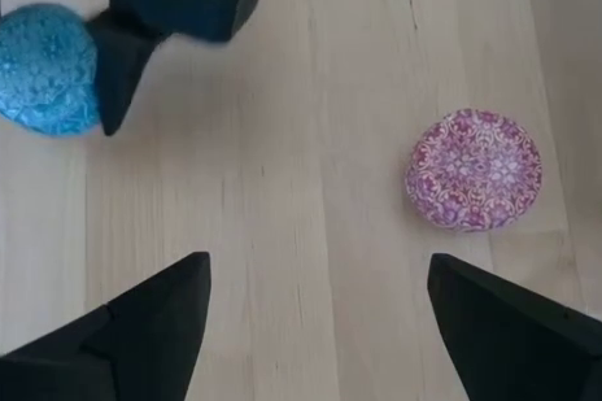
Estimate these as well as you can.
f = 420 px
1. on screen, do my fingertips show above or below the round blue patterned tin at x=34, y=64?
below
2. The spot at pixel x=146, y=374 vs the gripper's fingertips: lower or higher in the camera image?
lower
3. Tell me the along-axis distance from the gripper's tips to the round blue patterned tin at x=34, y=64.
102 mm
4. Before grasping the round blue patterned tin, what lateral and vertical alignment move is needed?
left by 124 mm; up by 47 mm
